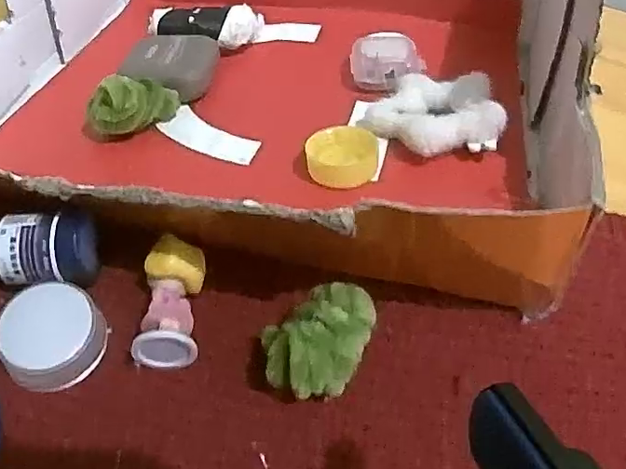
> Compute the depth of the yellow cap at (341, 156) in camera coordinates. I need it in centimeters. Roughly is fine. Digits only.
24
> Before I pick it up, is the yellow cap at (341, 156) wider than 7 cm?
no
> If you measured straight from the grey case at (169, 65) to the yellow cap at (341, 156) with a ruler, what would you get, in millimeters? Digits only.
102
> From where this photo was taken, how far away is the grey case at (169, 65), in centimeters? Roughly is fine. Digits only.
28
